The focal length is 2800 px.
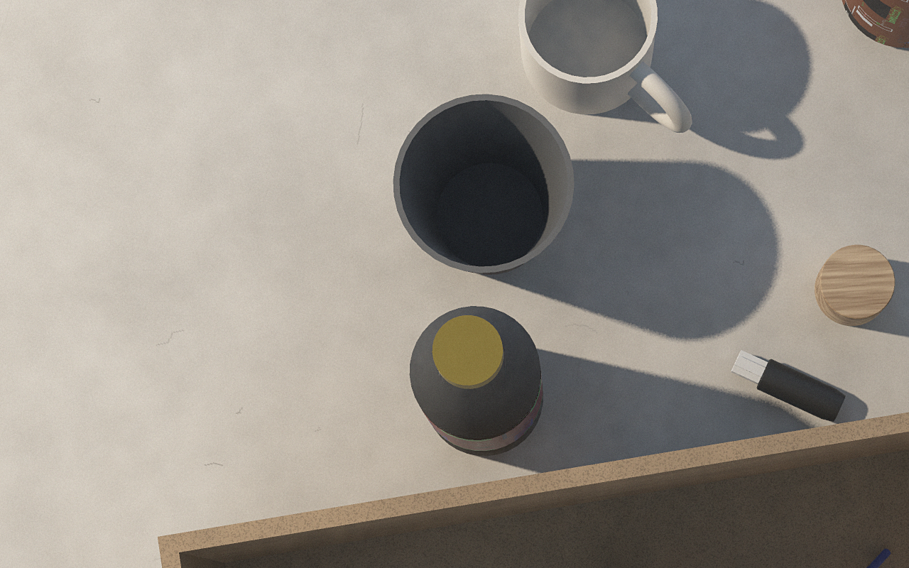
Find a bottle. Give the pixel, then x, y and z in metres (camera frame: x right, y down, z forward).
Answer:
(478, 380), at (0.010, 0.041, 1.188)

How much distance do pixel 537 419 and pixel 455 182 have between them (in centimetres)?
13.0

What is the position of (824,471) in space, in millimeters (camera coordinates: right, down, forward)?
(186, 94, 1404)

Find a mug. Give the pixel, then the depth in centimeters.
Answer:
(596, 52), 143.5 centimeters

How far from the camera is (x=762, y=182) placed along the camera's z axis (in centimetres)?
142.7

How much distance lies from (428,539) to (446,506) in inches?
6.62

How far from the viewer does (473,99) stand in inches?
52.41

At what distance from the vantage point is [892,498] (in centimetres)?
140.1

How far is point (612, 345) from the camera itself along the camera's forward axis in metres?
1.42

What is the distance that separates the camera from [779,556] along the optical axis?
1400 millimetres

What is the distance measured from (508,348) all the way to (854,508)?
0.25m

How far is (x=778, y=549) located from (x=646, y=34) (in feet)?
0.88

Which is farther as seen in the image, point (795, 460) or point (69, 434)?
point (69, 434)

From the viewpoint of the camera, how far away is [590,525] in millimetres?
1406

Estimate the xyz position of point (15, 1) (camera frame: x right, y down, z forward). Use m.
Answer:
(-0.228, -0.147, 1.455)

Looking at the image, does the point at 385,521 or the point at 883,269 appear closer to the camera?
the point at 385,521

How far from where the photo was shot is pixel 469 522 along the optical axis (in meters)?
1.41

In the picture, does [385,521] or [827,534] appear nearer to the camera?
[385,521]

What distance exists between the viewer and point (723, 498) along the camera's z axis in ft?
4.61
